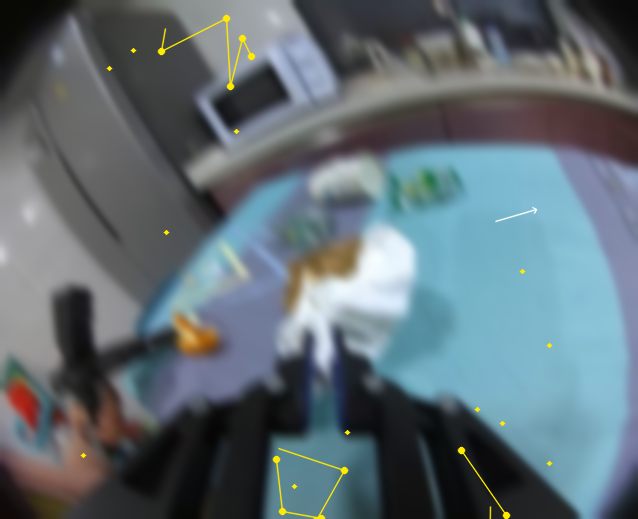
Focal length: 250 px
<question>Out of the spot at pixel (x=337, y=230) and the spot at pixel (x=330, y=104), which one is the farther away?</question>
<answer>The spot at pixel (x=330, y=104)</answer>
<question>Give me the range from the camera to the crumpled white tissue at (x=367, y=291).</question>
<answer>11.7 centimeters</answer>
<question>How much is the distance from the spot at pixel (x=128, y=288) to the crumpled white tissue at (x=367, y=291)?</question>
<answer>150.3 centimeters</answer>
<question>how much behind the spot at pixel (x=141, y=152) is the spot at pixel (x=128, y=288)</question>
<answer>59.0 centimeters</answer>
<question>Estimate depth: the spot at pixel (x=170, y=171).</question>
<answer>60.9 centimeters</answer>
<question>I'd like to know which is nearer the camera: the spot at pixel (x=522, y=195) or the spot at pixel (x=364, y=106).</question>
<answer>The spot at pixel (x=522, y=195)</answer>
